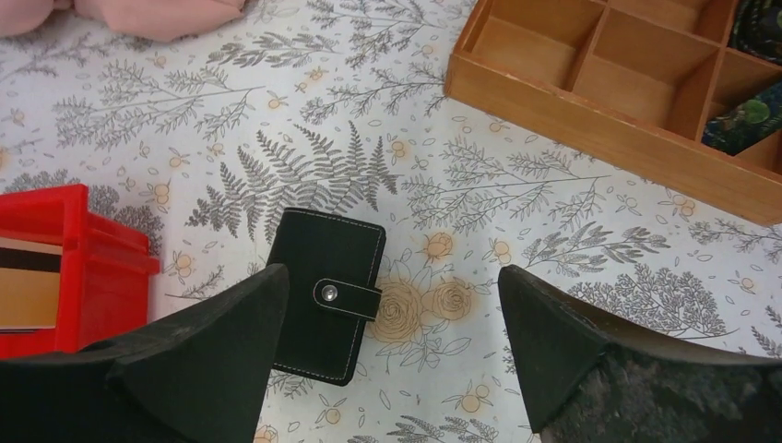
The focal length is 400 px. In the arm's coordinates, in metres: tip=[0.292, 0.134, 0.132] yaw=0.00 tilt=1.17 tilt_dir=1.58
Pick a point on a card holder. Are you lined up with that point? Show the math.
Card holder: at (326, 245)
Where the gripper would land, going straight down: (396, 308)
Error right in the picture ≈ -0.046 m
Error up in the picture ≈ 0.040 m
Picture right, in the arm's axes = (cos(yaw), sin(yaw)) = (cos(0.00), sin(0.00)) = (1.000, 0.000)
Picture up, in the arm's axes = (-sin(yaw), cos(yaw)) = (0.000, 1.000)
Move = error right * picture right + error up * picture up = -0.046 * (1.000, 0.000) + 0.040 * (0.000, 1.000) = (-0.046, 0.040) m
Goal = tip + move = (0.292, 0.134) + (-0.046, 0.040) = (0.246, 0.174) m
Distance to move = sqrt((-0.046)^2 + 0.040^2) = 0.061 m
Lined up (within 0.02 m)? 0.061 >= 0.02, so no
